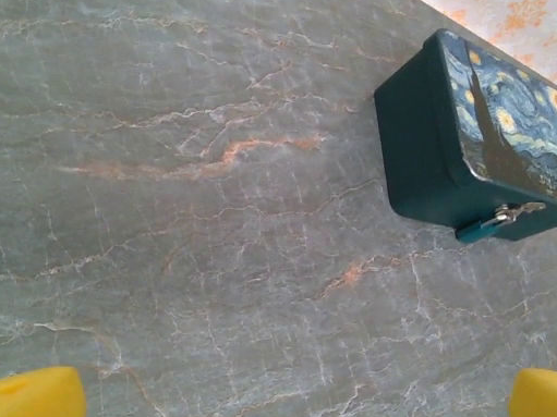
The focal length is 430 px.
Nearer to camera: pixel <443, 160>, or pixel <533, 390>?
The nearer one is pixel <533, 390>.

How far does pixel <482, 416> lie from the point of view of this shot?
The camera is 29.7 centimetres from pixel <482, 416>.

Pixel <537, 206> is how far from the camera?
The depth is 31.3 centimetres.

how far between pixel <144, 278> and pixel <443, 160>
~20.5 centimetres

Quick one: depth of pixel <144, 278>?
About 21.9 centimetres.

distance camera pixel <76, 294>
It's roughly 20.1 centimetres from the lens.

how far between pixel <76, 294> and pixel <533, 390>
Approximately 18.8 centimetres.

